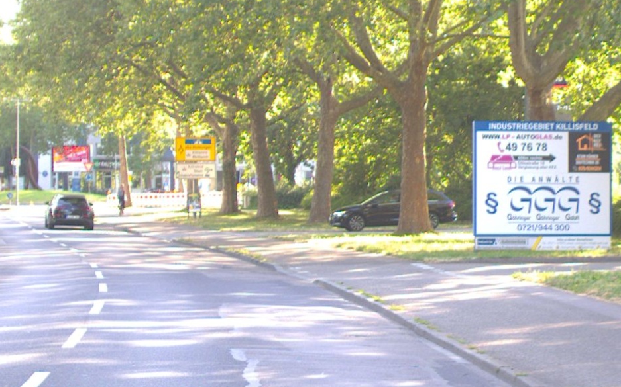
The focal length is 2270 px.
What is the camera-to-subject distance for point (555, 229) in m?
49.6

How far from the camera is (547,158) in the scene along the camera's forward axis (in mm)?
49609

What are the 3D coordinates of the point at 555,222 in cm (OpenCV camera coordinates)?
(536, 63, 4963)

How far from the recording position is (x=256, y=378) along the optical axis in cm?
1849

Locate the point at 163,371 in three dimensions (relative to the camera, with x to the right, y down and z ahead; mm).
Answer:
(-1241, 1497, 19203)

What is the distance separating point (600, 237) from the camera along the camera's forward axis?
4974 cm

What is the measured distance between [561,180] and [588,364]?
1172 inches

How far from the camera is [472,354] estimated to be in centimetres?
2289

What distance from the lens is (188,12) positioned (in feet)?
227

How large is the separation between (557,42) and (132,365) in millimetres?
35735

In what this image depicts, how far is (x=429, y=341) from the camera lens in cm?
2464

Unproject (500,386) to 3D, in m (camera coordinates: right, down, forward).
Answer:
(1.56, 1.57, 18.57)

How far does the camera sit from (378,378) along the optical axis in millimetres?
18786

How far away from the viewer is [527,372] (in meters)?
19.4

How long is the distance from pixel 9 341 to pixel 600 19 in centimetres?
2686

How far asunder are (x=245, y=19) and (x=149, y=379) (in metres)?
45.4
